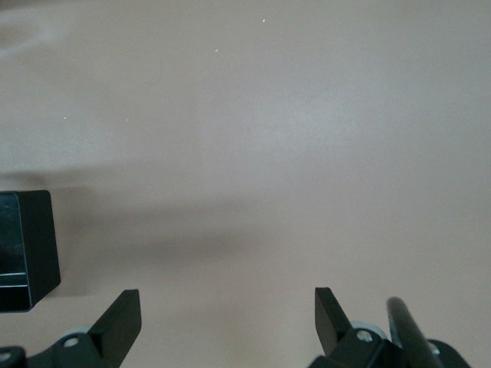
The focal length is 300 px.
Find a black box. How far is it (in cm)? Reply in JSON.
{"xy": [29, 267], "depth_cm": 57.2}
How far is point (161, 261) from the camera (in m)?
0.664
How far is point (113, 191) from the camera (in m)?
0.653
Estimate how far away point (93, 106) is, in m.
0.636
